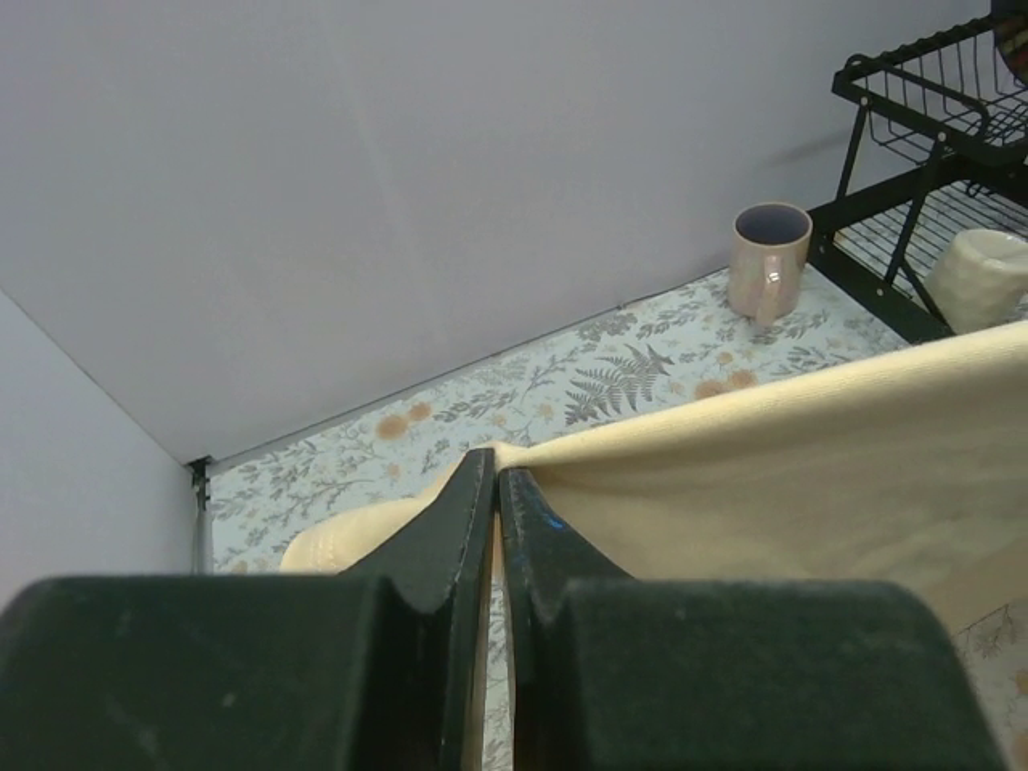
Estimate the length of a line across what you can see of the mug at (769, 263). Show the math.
Actual size ≈ 7.9 cm
Opposite edges: (731, 256), (800, 270)
Size in pixels = √((800 − 731)² + (270 − 256)²) = 70 px
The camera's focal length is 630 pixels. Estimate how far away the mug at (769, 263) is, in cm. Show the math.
Depth = focal length × actual size ÷ size in pixels = 630 × 7.9 ÷ 70 = 71.1 cm
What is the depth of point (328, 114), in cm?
60.1
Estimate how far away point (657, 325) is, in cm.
81.5
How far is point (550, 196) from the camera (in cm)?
73.2
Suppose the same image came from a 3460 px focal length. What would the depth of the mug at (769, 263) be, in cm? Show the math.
Depth = focal length × actual size ÷ size in pixels = 3460 × 7.9 ÷ 70 = 390.5 cm
